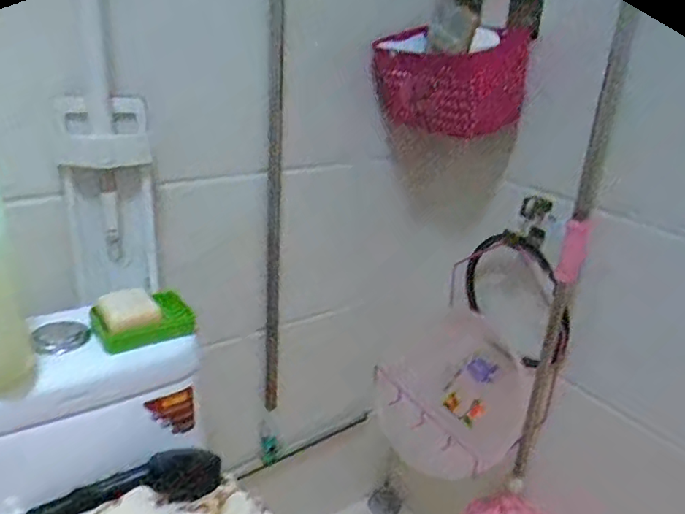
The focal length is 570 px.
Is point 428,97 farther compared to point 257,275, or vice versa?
point 257,275

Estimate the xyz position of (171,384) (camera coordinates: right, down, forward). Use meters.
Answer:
(-0.220, 0.164, 0.741)

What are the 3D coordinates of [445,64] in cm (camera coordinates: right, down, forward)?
(15.9, -29.6, 88.5)

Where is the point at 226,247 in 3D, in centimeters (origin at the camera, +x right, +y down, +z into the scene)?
(-21.6, -1.8, 106.5)

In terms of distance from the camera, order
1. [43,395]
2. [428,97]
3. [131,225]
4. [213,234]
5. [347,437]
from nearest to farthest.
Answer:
[43,395]
[131,225]
[428,97]
[213,234]
[347,437]

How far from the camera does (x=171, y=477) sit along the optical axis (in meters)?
0.699

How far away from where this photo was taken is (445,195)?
1.089 meters

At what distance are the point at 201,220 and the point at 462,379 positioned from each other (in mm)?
572

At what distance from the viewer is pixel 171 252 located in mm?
1092

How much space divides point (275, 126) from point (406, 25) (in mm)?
269

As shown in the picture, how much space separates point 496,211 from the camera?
1.020 meters

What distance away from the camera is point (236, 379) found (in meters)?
1.141

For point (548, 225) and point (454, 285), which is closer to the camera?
point (548, 225)

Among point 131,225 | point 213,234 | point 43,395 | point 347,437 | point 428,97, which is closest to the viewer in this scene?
point 43,395

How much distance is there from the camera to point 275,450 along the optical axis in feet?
3.847

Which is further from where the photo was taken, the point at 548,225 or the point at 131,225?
the point at 548,225

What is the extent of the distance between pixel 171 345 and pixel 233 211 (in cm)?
35.5

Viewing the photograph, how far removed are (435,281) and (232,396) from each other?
1.522 feet

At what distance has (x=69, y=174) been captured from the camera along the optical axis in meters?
0.772

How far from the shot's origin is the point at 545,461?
100.6 cm

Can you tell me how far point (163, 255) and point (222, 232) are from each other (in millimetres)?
133

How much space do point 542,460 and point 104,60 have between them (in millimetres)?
938

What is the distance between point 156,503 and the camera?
67.2 centimetres
